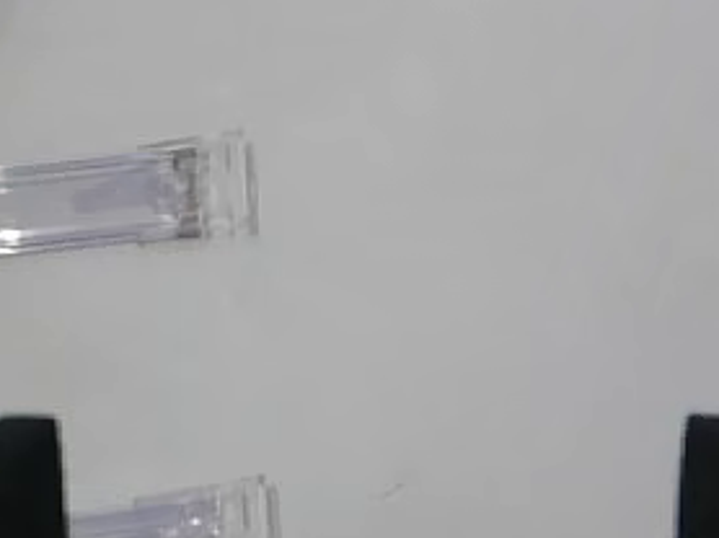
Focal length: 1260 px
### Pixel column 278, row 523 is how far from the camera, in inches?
13.6 inches

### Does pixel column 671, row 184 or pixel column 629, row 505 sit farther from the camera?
pixel column 671, row 184

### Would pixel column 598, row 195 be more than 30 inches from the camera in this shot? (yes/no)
no

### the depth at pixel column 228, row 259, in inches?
15.6 inches

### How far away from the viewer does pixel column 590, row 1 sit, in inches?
18.1 inches

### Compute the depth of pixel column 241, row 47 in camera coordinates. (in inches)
17.7 inches

